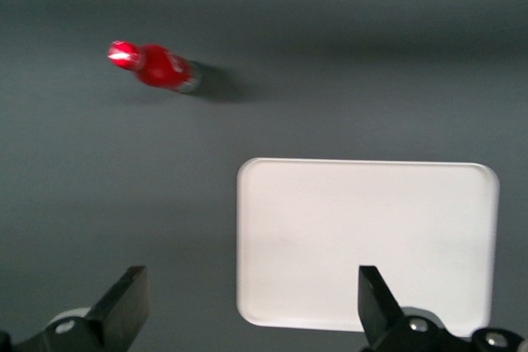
If one were laid flat on top of the other, which could end up completely hidden from above, the red cap at pixel (123, 53) or the bottle at pixel (160, 68)?
The red cap
If the ratio of the length of the bottle at pixel (160, 68) to the length of the red cap at pixel (123, 53) were reported as greater than 1, would that be an error?
No
If you stood in front of the camera facing into its lens, which hand would be on the side of the red cap at pixel (123, 53): right or left?
Right
